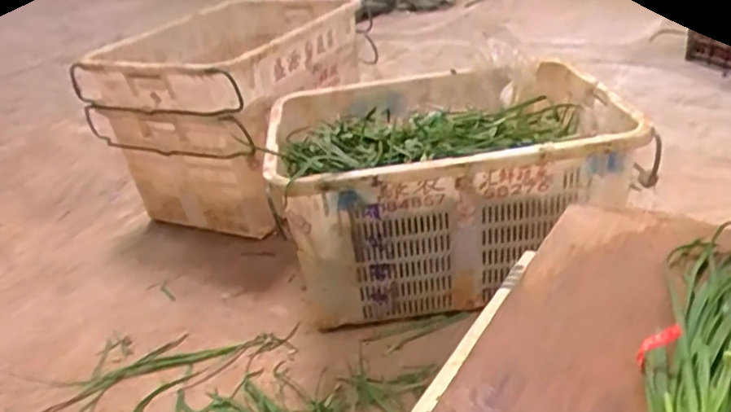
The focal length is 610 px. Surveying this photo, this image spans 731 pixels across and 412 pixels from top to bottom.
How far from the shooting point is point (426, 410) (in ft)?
1.819

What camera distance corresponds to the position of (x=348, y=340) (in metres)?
1.160

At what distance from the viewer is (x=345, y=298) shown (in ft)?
3.837

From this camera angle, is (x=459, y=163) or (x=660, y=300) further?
(x=459, y=163)

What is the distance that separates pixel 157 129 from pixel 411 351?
779 mm

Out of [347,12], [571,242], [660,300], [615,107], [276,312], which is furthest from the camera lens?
[347,12]

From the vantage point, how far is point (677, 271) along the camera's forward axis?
2.106 ft

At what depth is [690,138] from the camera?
1.720 m

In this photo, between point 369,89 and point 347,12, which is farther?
point 347,12

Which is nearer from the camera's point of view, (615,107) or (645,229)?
(645,229)

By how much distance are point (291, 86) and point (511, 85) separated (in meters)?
0.554

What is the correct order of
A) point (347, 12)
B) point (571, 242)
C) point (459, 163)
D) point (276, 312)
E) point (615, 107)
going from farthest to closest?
point (347, 12) → point (276, 312) → point (615, 107) → point (459, 163) → point (571, 242)

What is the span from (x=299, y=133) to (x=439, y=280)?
439 mm

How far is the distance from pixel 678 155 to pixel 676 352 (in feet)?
4.205

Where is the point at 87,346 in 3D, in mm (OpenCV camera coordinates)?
(-569, 287, 1255)

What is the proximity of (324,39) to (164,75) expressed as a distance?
451mm

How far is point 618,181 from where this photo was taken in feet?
3.468

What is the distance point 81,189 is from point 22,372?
857 mm

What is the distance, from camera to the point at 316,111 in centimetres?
143.4

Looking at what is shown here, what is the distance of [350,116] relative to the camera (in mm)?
1388

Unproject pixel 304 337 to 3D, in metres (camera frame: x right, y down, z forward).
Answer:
(-0.120, 0.256, 1.197)

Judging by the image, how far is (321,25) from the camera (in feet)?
5.257

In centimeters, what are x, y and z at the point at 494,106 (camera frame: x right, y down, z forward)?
(28.9, -22.3, 137.5)
